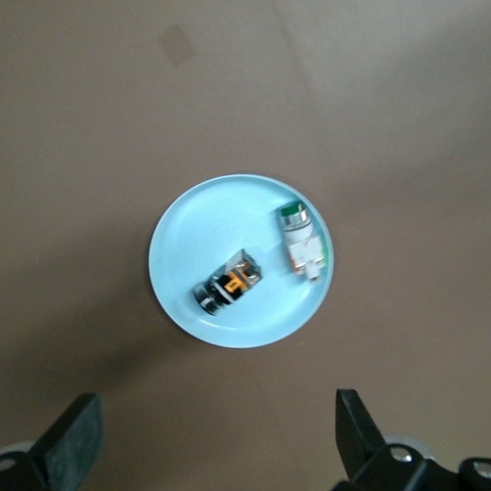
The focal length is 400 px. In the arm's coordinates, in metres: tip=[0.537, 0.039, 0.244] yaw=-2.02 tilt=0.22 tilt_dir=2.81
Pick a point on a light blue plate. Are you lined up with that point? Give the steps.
Light blue plate: pixel (226, 215)
Going straight down, the gripper lands at: (229, 236)
Gap right in the picture ≈ -0.003 m
Gap up in the picture ≈ 0.022 m
Picture right, in the arm's axes = (cos(yaw), sin(yaw)) = (cos(-2.02), sin(-2.02)) = (-0.434, -0.901)
Picture up, in the arm's axes = (-sin(yaw), cos(yaw)) = (0.901, -0.434)
Move = gap right · picture right + gap up · picture up = -0.003 · (-0.434, -0.901) + 0.022 · (0.901, -0.434) = (0.021, -0.007) m
Goal = tip + move = (0.537, 0.039) + (0.021, -0.007) = (0.558, 0.032) m
Length of the move = √(0.021² + (-0.007)²) = 0.022 m
Lined up (within 0.02 m)? 0.022 ≥ 0.02, so no
